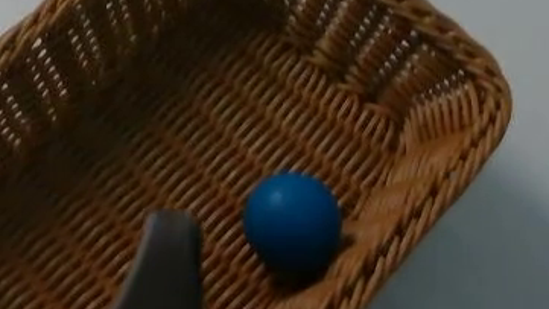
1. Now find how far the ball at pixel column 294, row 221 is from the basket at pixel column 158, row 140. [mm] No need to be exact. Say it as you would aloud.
ninety-two millimetres
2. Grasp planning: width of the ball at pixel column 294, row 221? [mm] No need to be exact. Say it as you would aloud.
forty-four millimetres
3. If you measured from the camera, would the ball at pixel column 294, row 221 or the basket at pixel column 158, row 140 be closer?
the ball
